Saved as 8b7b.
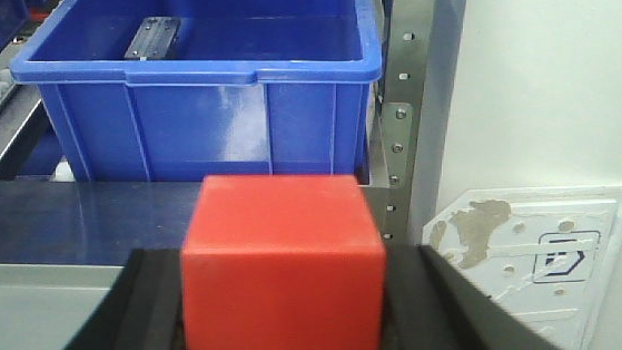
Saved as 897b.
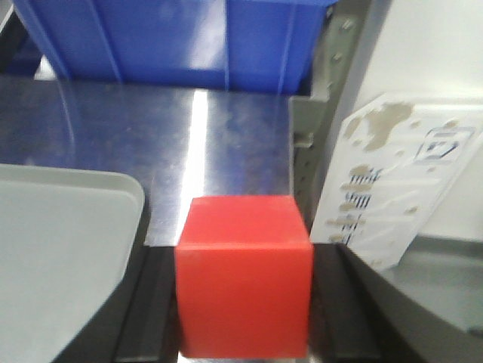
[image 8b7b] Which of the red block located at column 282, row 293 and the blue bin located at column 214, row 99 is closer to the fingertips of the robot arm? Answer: Closest is the red block.
